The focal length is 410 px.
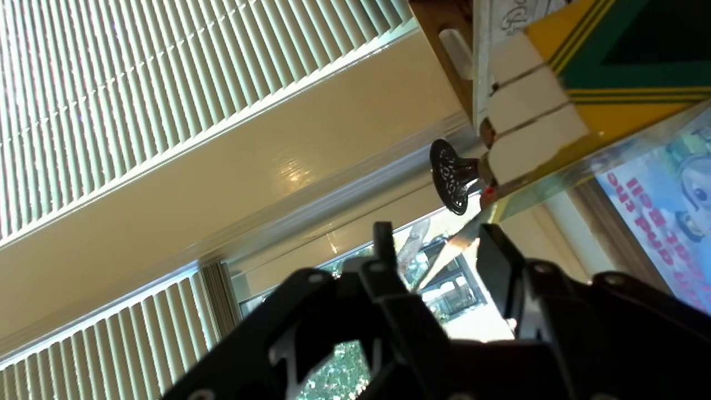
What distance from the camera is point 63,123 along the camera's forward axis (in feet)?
2.20

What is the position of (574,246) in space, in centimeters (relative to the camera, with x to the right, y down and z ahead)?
(23.6, 5.0, 44.6)

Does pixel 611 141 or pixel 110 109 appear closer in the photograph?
pixel 611 141

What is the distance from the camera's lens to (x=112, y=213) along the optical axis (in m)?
0.57

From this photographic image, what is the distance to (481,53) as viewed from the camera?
27.0 centimetres

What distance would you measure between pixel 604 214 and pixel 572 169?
0.875 feet

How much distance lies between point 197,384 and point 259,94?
1.815 feet

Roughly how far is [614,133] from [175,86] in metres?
0.63

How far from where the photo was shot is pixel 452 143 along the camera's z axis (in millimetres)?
493

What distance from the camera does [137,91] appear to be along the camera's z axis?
0.65 metres

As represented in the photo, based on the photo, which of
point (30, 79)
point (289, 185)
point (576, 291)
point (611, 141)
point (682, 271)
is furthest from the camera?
point (30, 79)

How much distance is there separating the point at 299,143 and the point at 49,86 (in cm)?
50.1

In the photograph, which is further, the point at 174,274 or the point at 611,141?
the point at 174,274

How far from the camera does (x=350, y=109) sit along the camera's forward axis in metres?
0.52

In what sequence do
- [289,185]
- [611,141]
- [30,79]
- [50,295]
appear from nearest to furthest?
[611,141] → [289,185] → [50,295] → [30,79]

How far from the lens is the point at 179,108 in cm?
61.8

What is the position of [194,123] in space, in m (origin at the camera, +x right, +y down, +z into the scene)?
(-0.242, -0.116, 0.602)

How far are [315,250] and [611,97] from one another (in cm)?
43.1

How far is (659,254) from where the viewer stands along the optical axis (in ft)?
1.02

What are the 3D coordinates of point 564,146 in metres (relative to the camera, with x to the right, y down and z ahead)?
(0.077, -0.021, 0.152)

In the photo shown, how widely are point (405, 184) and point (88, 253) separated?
0.45 metres

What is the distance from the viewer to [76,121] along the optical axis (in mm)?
664

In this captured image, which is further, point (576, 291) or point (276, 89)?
point (276, 89)
